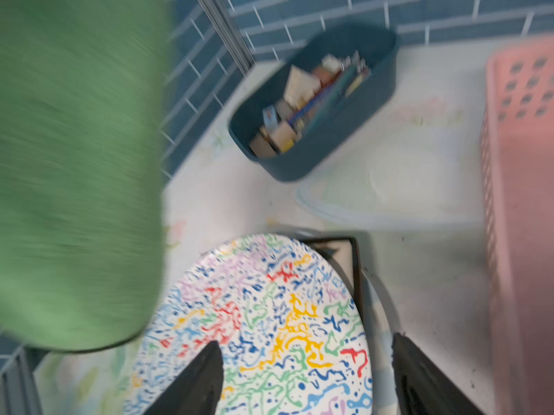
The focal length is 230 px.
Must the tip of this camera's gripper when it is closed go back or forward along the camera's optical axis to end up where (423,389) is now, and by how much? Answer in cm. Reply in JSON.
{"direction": "back", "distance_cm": 2.9}

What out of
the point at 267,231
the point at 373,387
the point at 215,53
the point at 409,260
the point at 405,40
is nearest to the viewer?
the point at 373,387

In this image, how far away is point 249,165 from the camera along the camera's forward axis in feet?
1.309

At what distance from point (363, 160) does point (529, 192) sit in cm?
16.3

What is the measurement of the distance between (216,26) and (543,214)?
25.57 inches

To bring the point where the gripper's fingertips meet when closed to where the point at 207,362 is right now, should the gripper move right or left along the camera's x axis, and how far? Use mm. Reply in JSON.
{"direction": "left", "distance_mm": 34}

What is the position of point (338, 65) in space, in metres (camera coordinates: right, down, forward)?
(0.096, -0.202, 0.355)

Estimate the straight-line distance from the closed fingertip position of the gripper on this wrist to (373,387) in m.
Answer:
0.143

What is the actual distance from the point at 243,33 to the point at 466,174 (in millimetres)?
567

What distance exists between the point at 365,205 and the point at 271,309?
15.1cm

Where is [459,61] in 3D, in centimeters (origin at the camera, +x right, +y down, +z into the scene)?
(24.8, -18.4, 29.5)

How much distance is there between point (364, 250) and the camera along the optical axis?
23.9cm

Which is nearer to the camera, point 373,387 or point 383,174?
point 373,387

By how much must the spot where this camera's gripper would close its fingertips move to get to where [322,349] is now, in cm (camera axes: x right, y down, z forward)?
(3.0, 6.5, 10.9)

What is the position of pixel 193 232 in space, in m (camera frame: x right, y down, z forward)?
(-0.131, 0.038, 0.388)

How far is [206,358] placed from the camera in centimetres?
8.2

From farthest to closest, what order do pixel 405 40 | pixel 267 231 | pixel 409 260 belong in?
pixel 405 40 → pixel 267 231 → pixel 409 260

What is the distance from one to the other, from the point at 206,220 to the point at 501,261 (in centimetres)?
35.8

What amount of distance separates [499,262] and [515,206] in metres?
0.115

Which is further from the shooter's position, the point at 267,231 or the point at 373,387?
the point at 267,231

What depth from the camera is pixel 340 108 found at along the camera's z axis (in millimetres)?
282

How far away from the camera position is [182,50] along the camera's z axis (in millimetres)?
522

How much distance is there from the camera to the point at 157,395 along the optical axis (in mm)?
245

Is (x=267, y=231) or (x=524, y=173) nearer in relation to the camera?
(x=524, y=173)

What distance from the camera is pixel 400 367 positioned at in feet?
0.261

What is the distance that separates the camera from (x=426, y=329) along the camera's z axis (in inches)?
7.12

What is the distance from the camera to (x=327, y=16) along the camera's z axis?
0.431 m
